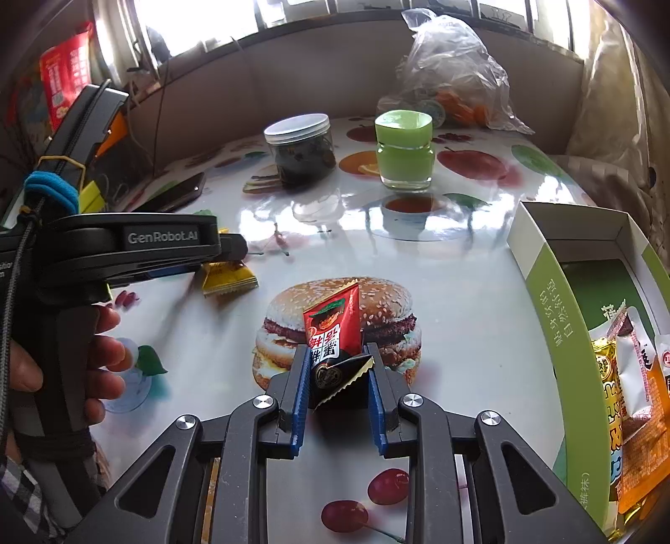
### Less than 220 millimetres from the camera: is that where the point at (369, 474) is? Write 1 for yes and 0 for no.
1

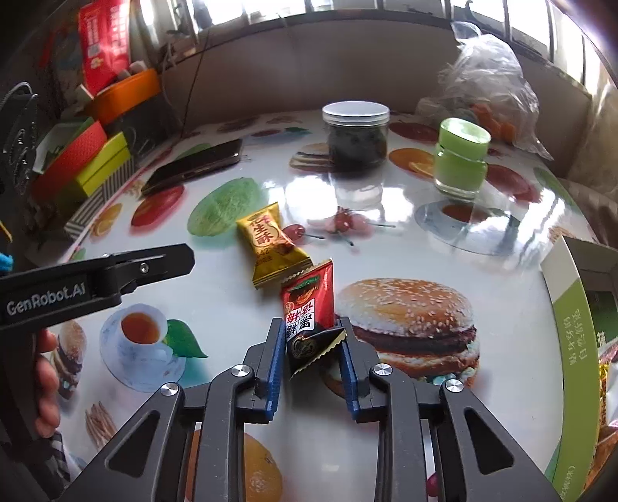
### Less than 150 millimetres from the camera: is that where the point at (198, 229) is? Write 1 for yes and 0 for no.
0

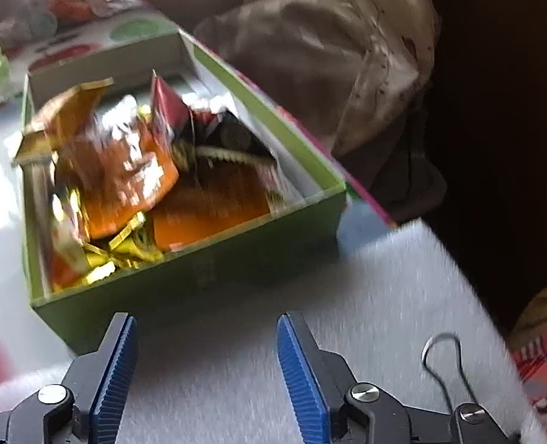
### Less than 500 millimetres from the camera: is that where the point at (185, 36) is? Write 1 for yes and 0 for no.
1

